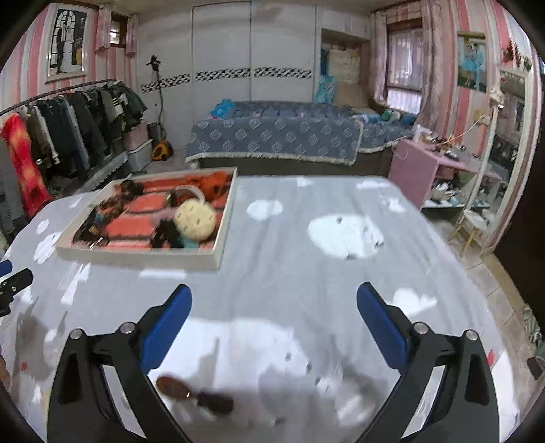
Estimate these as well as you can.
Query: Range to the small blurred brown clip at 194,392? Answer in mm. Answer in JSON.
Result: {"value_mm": 126}
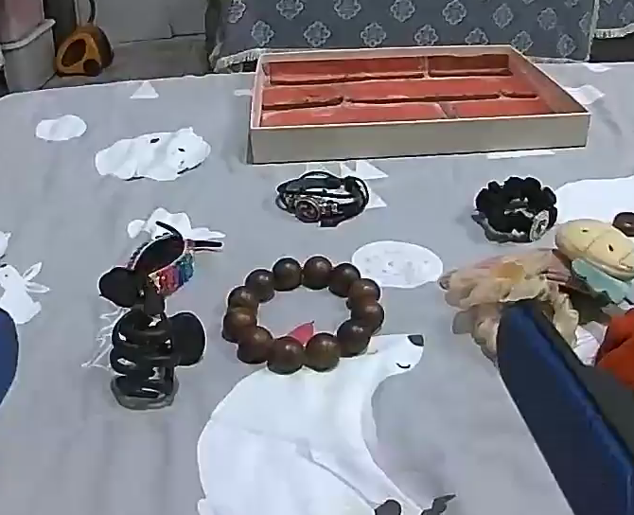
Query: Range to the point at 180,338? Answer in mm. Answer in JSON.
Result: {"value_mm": 314}
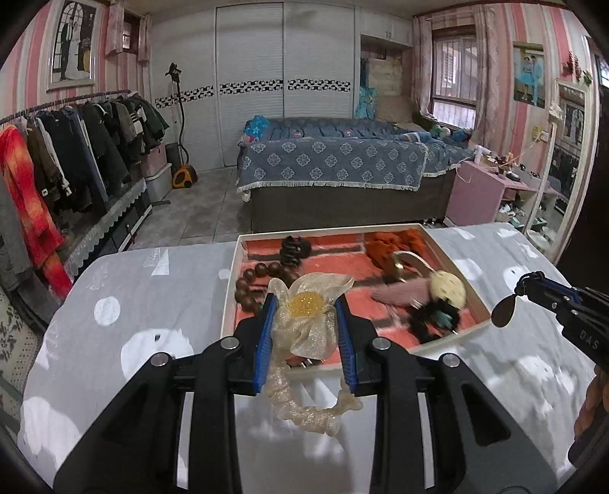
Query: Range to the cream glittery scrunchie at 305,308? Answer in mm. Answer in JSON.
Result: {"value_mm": 117}
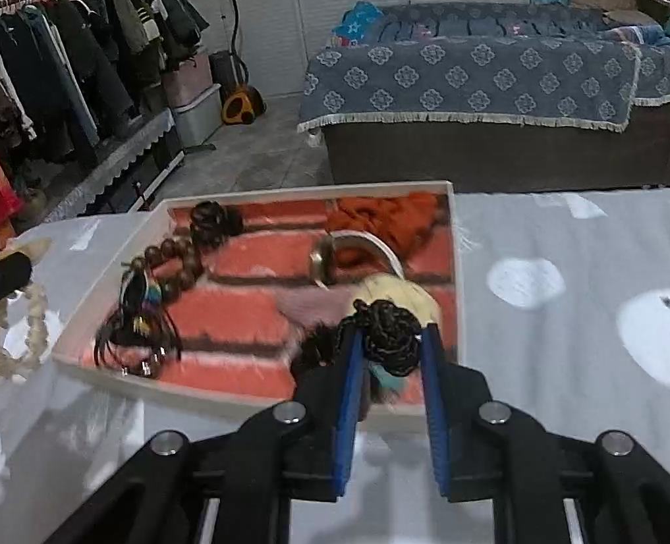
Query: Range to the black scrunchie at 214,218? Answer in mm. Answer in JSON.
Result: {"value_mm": 397}
